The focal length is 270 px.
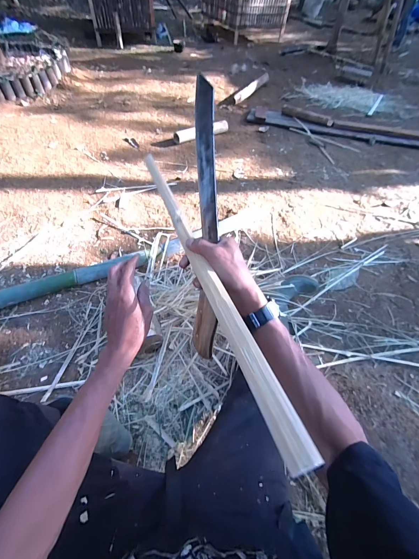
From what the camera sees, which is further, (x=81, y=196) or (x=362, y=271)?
(x=81, y=196)

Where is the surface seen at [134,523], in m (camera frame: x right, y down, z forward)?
(-0.114, 0.361, 0.424)

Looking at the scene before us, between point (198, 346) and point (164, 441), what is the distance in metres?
0.529

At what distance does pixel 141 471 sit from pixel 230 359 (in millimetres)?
471

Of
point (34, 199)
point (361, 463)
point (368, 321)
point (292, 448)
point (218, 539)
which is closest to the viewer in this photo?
point (292, 448)

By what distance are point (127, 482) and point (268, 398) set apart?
35.5 centimetres

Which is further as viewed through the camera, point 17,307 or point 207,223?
point 17,307

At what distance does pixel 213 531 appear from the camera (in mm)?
388

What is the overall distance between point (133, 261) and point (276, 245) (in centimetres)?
109.4

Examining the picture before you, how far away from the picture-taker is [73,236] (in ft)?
4.378

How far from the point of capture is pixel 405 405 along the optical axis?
927 mm

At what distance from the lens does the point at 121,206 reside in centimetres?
149.8

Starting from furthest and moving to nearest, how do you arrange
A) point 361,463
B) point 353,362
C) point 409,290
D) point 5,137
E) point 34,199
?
point 5,137 > point 34,199 > point 409,290 > point 353,362 > point 361,463

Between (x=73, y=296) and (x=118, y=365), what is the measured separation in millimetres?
828

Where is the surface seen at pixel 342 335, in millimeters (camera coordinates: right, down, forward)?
(503, 206, 1083)

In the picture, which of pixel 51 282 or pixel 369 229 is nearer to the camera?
pixel 51 282

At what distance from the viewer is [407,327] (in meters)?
1.141

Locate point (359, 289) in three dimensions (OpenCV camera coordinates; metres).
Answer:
(0.663, 0.036, 1.253)

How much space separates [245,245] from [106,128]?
1696 millimetres

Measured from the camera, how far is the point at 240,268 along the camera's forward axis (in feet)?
1.214

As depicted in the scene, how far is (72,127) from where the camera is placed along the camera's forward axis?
2.083 m

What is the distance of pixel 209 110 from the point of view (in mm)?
407

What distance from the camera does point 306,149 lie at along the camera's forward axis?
2.157 metres
